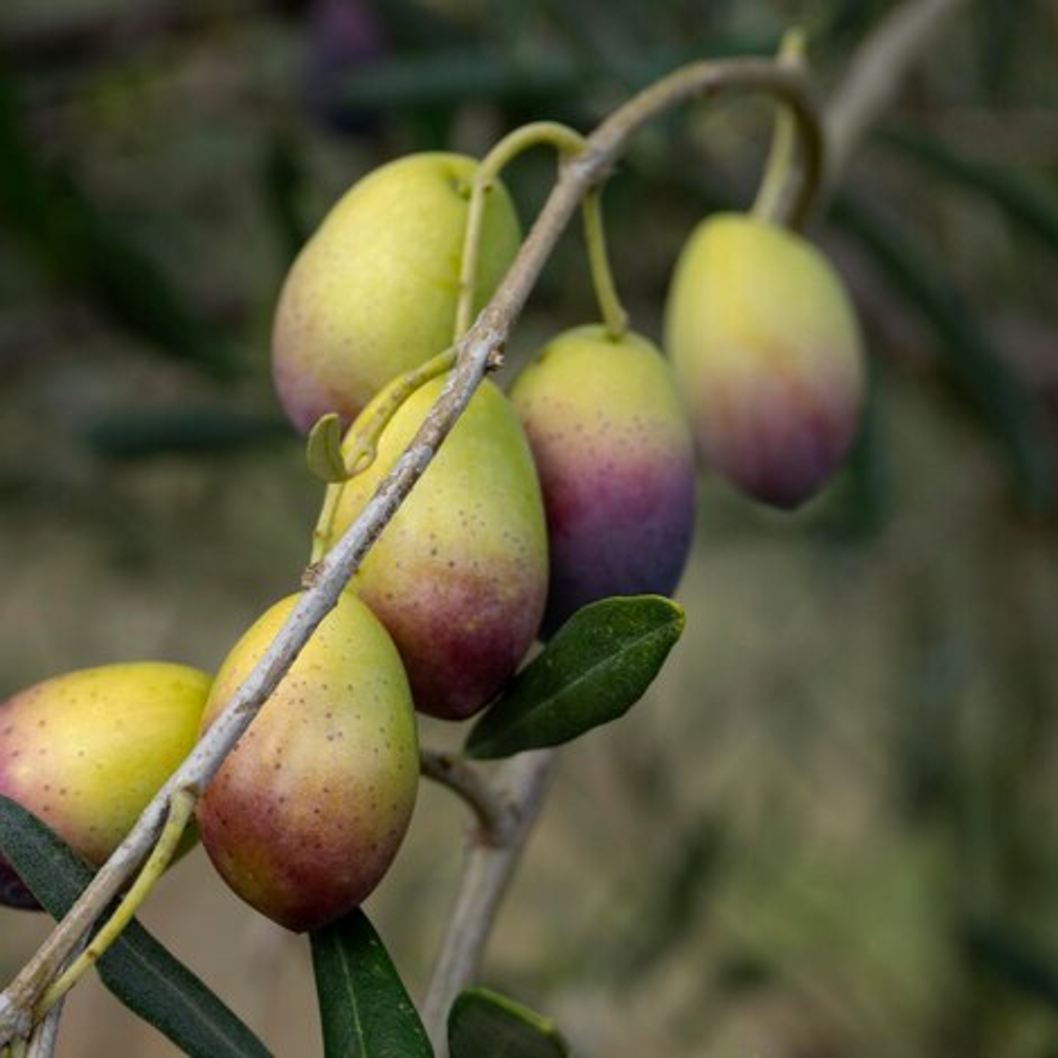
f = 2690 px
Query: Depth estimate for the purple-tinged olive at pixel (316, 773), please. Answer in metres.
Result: It's roughly 0.184 m from the lens.
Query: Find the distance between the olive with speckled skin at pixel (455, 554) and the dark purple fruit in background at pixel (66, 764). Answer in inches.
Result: Somewhere around 1.3 in.
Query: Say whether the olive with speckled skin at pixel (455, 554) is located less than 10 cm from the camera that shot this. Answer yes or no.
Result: no
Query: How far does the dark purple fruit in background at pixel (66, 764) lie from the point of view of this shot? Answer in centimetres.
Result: 19.5 cm or so.
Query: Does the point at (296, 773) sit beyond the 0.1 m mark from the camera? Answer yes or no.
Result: yes
